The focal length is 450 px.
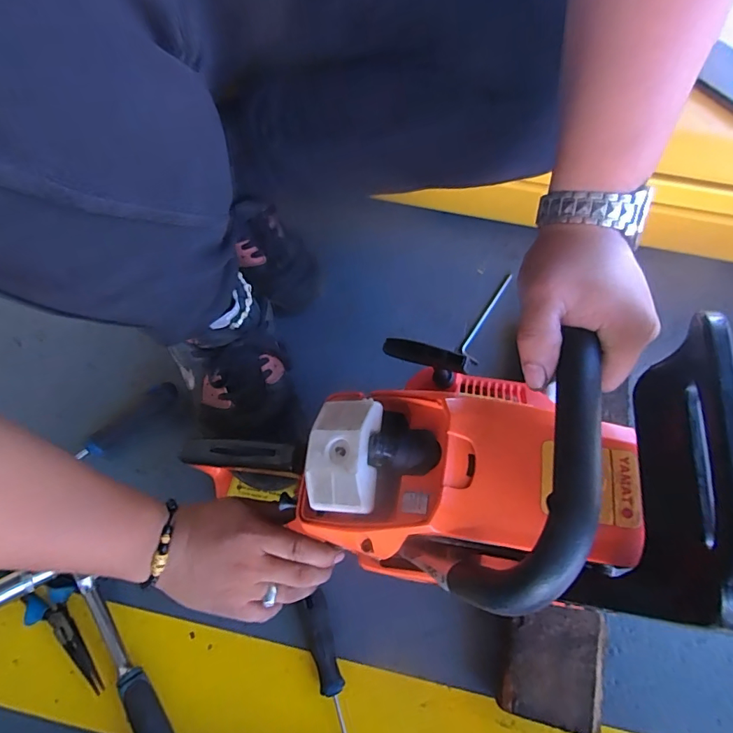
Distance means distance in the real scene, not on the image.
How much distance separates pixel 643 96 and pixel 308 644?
504 mm

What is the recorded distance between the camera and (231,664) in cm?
44.3

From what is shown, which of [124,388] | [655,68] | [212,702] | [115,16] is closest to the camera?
[115,16]

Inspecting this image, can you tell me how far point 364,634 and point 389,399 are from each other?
0.825ft

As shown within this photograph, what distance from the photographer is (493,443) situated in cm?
31.2

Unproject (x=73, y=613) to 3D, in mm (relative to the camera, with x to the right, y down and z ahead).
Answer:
(-290, 245, 451)

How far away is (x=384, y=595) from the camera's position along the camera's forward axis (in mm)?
458

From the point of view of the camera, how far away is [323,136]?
403mm

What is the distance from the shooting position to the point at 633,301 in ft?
0.828

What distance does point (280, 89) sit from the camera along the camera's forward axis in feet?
1.284

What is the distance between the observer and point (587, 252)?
26.3 cm

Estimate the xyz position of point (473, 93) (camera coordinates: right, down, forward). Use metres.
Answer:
(0.079, -0.201, 0.332)

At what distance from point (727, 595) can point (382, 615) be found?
13.57 inches

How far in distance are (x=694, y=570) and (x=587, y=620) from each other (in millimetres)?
236

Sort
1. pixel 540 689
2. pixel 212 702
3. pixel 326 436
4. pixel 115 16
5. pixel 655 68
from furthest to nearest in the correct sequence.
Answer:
pixel 212 702
pixel 540 689
pixel 326 436
pixel 655 68
pixel 115 16

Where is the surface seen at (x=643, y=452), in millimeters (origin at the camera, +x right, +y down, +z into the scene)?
(176, 55, 284)

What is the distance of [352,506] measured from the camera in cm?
32.0

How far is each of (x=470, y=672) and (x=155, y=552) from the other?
31.6 cm

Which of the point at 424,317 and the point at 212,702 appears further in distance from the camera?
the point at 424,317

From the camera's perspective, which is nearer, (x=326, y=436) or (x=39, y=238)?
(x=39, y=238)

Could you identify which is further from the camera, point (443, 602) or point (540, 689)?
point (443, 602)

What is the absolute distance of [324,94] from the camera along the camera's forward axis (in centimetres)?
38.5

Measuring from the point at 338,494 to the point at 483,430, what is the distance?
0.114 meters
